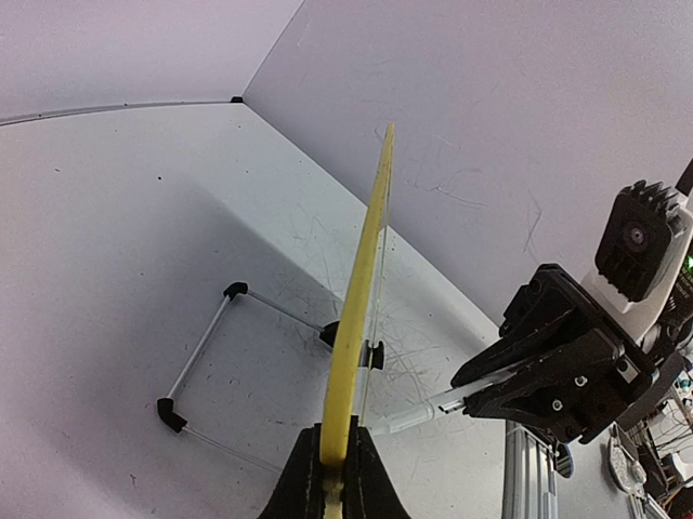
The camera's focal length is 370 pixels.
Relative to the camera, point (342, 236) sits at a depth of 55.0cm.
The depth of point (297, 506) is 5.8cm.
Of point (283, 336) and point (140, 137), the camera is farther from point (140, 137).
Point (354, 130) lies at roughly 68.4cm from the camera.
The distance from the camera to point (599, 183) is 54.2cm.
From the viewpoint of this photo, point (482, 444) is 38.8cm away.
